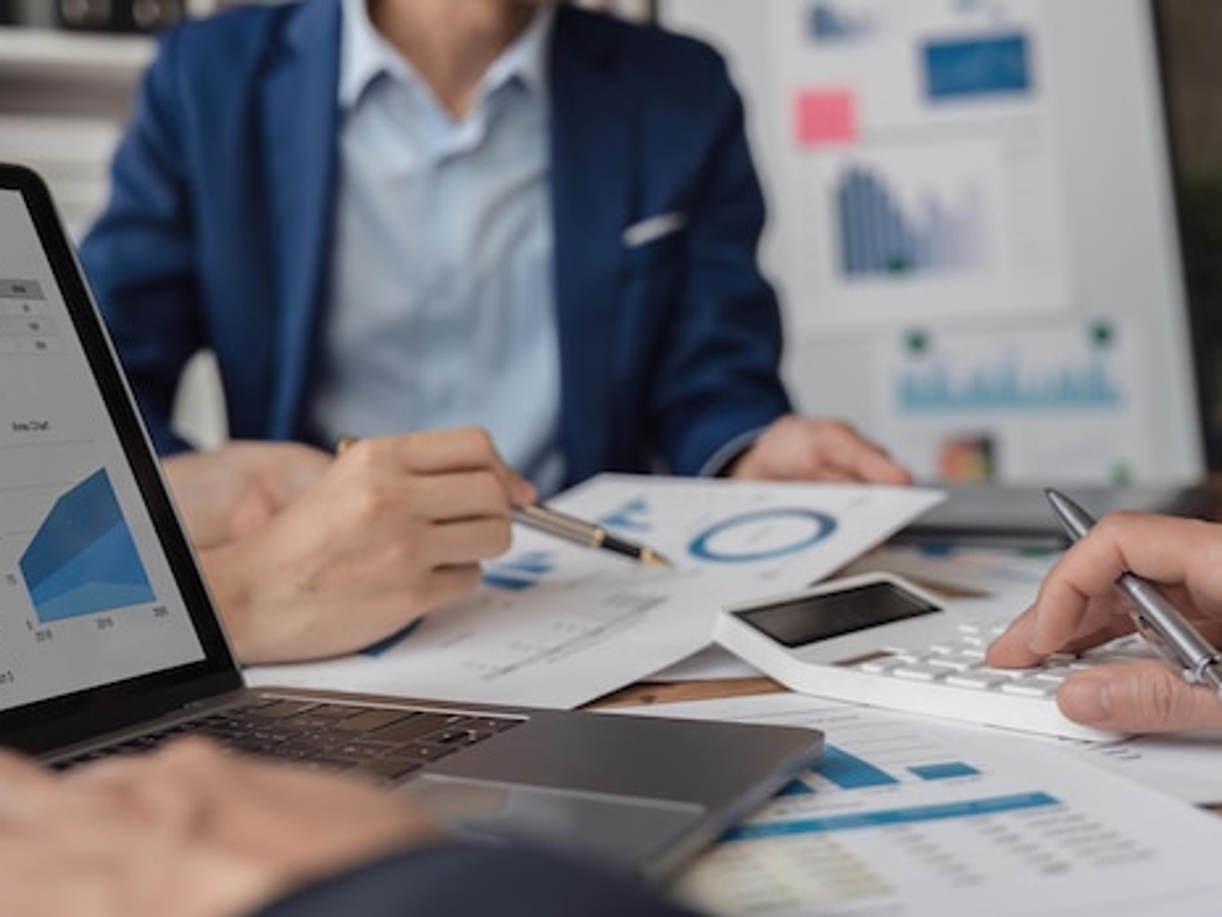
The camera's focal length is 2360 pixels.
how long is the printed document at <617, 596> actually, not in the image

roughly 11.8 in

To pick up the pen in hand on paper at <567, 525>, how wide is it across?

roughly 0.4 in

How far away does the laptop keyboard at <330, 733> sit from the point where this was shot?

roughly 30.7 in

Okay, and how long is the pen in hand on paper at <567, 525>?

roughly 6.1 in

